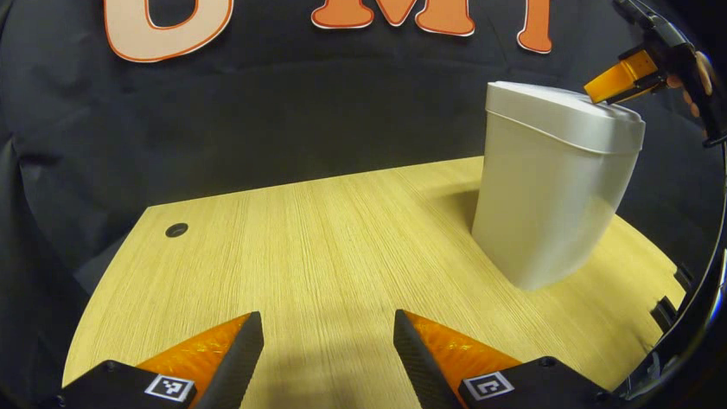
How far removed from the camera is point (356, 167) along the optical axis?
2.131ft

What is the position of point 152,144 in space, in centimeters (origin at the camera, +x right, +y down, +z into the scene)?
(-41.1, -13.5, 41.8)

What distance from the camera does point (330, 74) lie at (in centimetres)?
47.2

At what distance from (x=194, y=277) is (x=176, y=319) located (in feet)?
0.322

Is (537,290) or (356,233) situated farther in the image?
(356,233)

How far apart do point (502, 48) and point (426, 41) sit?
24.5 cm

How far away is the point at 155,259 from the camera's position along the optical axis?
416mm

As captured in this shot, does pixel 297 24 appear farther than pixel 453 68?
No

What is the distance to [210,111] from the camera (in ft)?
1.412

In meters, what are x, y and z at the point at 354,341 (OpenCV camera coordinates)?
(-0.006, 0.203, 0.323)

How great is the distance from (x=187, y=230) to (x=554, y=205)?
0.642m

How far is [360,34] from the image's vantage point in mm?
432

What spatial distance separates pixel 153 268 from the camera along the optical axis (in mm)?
398

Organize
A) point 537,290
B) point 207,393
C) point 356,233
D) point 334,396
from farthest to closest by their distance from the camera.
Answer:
point 356,233 → point 537,290 → point 334,396 → point 207,393

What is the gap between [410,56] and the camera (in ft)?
1.626

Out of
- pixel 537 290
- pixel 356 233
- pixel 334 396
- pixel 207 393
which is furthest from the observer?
pixel 356 233

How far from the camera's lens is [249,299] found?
371mm

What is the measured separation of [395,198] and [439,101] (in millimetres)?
277

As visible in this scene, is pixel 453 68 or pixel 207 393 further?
pixel 453 68

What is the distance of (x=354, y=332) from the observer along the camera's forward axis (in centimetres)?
33.5

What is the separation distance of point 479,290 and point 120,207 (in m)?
0.745

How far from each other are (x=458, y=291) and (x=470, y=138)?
19.11 inches

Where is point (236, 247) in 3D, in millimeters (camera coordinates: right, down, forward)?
(-231, 92, 464)
